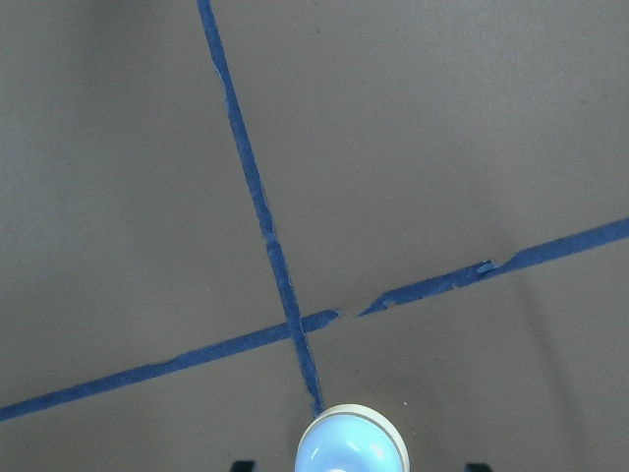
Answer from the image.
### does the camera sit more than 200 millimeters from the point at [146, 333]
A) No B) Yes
B

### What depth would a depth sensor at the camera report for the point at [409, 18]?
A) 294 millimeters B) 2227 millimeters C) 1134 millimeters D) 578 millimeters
A

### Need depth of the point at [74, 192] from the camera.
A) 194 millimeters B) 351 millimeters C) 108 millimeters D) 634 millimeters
B

